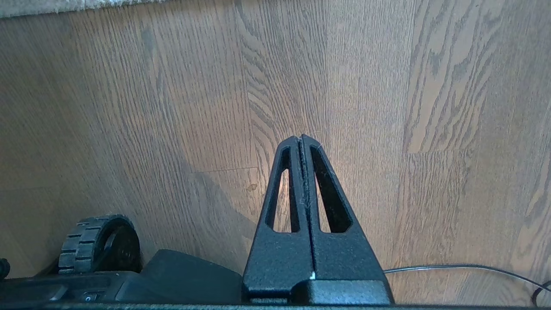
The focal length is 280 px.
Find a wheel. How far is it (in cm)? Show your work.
Pixel: (100, 249)
Edge pixels: (63, 244), (138, 243)
Size in the image = √((138 - 63)² + (244 - 243)²) = 75 px
Physical size ≈ 12.3 cm
Depth = focal length × physical size / size in the image = 280 × 12.3 / 75 = 45.9 cm
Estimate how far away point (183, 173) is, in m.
0.50
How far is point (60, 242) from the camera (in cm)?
56.4
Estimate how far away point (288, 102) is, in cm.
44.4
